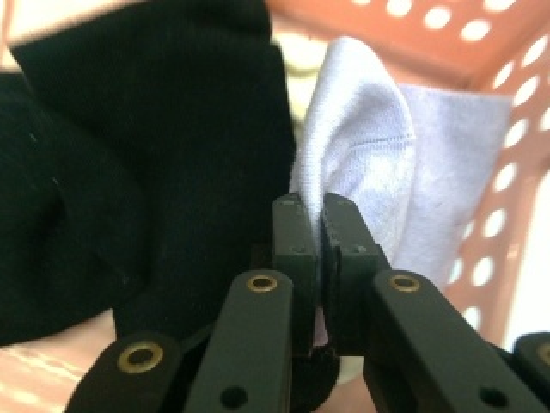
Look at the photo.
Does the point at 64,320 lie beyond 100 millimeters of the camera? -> yes
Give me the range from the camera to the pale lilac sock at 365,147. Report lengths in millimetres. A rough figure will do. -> 105 millimeters
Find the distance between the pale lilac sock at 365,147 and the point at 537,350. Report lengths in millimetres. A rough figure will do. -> 65 millimeters
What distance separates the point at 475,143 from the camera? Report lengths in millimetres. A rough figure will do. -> 121 millimeters
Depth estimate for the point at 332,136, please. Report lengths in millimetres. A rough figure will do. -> 100 millimeters
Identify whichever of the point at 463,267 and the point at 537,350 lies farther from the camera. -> the point at 463,267
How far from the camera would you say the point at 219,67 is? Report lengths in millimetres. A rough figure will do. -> 126 millimeters
